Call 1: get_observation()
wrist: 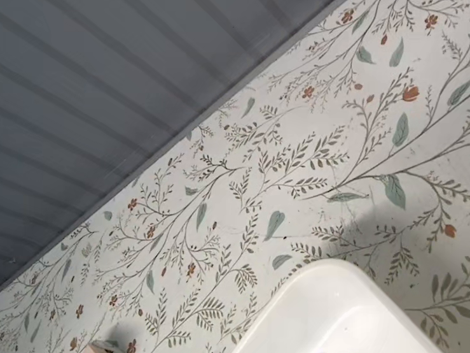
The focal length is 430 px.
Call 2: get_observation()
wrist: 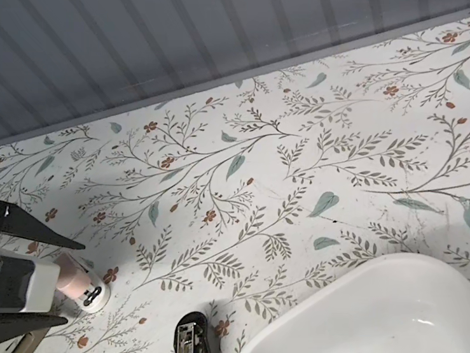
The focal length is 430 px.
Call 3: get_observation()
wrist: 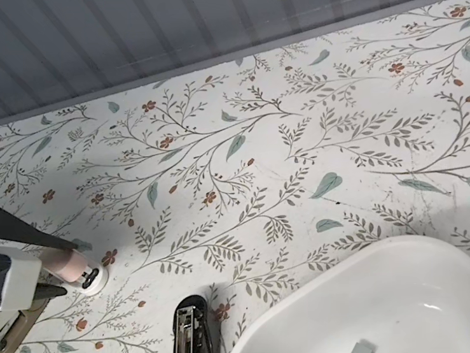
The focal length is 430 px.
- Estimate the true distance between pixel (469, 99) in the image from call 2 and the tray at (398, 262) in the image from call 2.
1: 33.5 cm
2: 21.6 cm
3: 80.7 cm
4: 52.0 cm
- 2
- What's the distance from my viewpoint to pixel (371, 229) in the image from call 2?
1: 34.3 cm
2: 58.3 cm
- 1
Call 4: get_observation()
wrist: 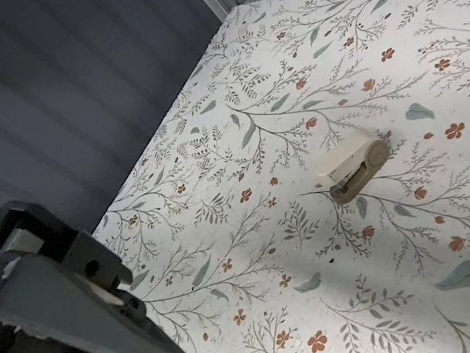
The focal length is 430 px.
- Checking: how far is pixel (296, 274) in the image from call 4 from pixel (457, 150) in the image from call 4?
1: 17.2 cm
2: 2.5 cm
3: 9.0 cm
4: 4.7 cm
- 1
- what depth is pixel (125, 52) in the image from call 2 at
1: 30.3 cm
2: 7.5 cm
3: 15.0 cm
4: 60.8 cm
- 4
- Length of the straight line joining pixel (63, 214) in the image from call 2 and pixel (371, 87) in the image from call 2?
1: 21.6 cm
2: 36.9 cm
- 2
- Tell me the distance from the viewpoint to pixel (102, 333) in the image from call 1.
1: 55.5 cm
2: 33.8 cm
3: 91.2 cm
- 1
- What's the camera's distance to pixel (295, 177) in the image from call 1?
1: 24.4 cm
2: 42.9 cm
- 2
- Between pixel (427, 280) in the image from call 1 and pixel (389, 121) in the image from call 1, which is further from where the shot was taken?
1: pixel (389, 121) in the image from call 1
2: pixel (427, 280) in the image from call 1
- 1
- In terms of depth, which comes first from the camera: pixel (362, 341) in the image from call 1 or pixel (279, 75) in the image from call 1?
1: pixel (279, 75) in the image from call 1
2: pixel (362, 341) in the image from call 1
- 2
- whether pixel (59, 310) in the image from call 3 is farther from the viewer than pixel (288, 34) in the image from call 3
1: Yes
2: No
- 2
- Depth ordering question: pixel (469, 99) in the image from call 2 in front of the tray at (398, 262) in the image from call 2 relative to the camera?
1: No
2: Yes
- 1
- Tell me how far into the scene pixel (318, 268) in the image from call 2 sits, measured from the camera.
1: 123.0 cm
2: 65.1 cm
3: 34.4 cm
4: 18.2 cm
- 3
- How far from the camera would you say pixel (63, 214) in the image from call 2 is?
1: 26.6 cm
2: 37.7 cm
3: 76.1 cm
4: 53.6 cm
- 4
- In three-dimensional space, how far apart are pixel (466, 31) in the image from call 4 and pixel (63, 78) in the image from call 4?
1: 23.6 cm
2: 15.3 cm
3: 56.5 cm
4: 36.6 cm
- 3
